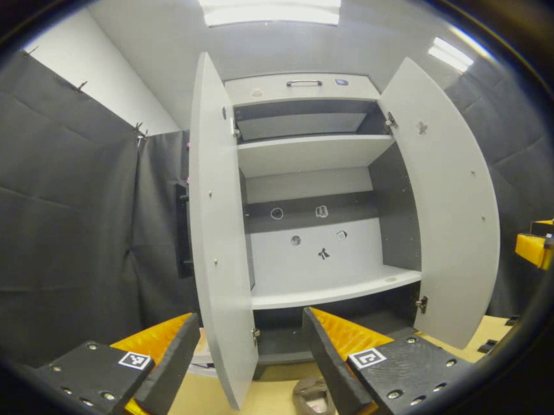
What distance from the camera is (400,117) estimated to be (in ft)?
1.560

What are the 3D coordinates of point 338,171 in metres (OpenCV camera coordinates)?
(0.267, -0.171, 0.843)

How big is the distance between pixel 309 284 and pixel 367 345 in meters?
0.672

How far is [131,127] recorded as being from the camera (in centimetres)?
120.8

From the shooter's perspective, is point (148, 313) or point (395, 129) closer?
point (395, 129)

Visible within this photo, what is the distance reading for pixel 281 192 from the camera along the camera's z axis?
0.832 metres

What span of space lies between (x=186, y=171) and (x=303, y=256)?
0.992 meters

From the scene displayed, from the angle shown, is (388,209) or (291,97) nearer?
(291,97)

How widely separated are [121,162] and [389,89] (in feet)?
4.945

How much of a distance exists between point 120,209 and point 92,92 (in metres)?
1.380

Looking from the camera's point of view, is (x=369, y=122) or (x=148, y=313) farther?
(x=148, y=313)

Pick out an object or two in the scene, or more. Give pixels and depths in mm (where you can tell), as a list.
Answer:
- brown shoe (313, 401)
- grey shoe cabinet (313, 154): 672 mm

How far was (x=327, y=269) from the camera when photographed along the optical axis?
75.8 cm

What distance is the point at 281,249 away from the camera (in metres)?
0.782

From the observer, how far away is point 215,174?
0.326 metres

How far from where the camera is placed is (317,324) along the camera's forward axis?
0.127 m

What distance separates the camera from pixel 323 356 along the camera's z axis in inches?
3.63

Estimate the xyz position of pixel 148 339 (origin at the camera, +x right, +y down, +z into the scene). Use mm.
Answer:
(-77, 96, 85)
